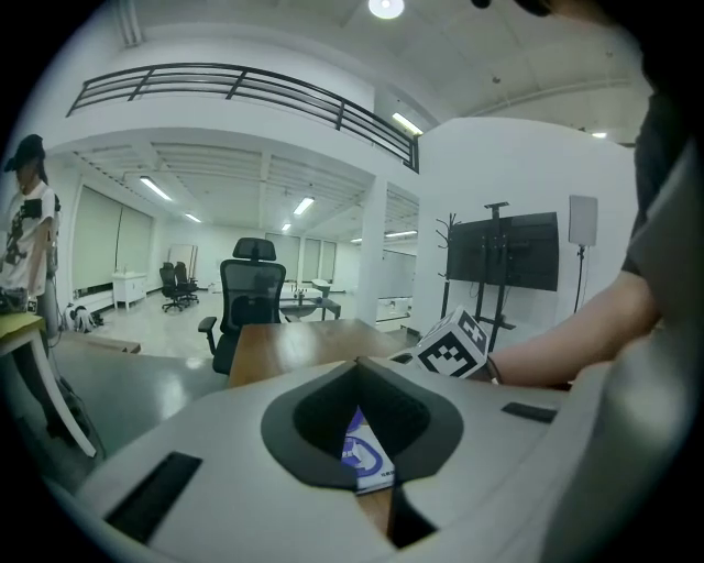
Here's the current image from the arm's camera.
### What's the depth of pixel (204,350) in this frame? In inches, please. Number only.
63.3

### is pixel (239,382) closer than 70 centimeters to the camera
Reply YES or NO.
YES.

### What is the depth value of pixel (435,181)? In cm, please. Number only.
223.8

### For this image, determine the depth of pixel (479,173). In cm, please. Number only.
162.5

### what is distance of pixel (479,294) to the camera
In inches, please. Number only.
54.1

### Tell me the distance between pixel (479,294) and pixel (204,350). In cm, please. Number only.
321.5

